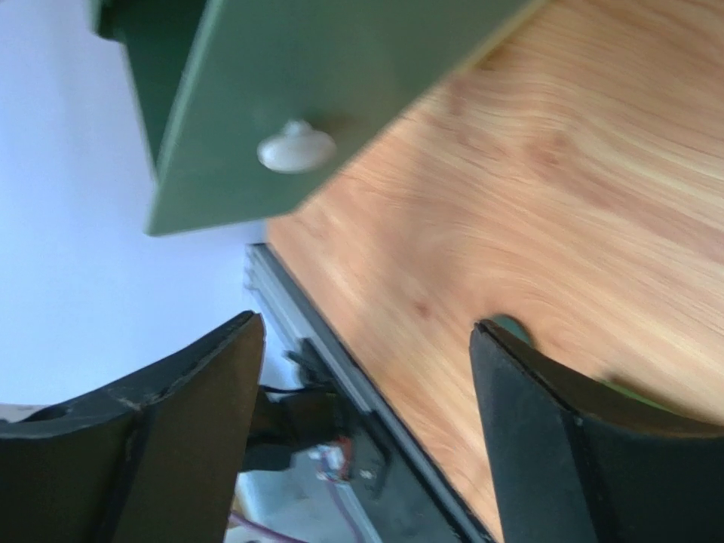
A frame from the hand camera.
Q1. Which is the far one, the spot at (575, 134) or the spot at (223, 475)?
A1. spot at (575, 134)

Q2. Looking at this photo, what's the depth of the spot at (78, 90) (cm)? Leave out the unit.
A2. 52.8

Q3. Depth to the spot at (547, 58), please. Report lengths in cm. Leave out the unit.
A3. 26.9

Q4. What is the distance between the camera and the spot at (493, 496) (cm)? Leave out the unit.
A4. 35.7

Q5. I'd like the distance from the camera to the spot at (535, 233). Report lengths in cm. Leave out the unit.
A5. 29.3

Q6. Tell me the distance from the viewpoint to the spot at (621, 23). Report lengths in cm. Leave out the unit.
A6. 23.2

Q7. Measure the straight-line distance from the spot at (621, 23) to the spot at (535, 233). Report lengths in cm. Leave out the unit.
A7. 11.7

